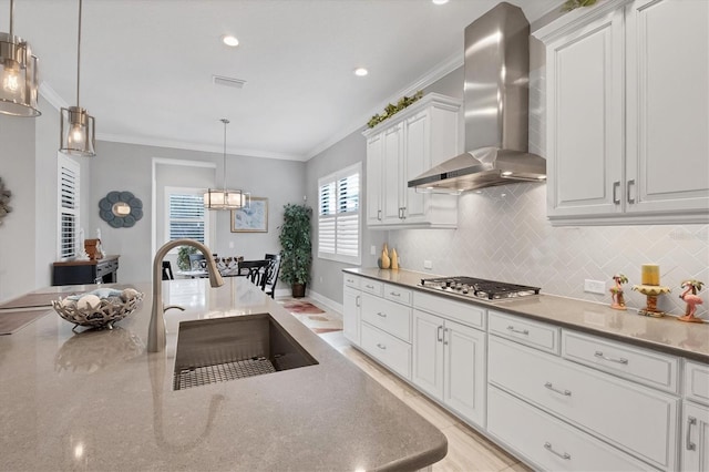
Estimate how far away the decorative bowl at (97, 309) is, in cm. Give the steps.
Edges: (51, 305), (141, 301)
Physical size ≈ 35.9 cm
Size in pixels = sqrt((141 - 51)^2 + (305 - 301)^2) = 90 px
Focal length ≈ 340 px
Depth = focal length * physical size / size in pixels = 340 * 35.9 / 90 = 135.6 cm
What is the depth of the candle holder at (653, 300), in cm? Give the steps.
Edges: (634, 290), (670, 290)
Physical size ≈ 19.1 cm
Size in pixels = 670 - 634 = 36 px
Depth = focal length * physical size / size in pixels = 340 * 19.1 / 36 = 180.4 cm
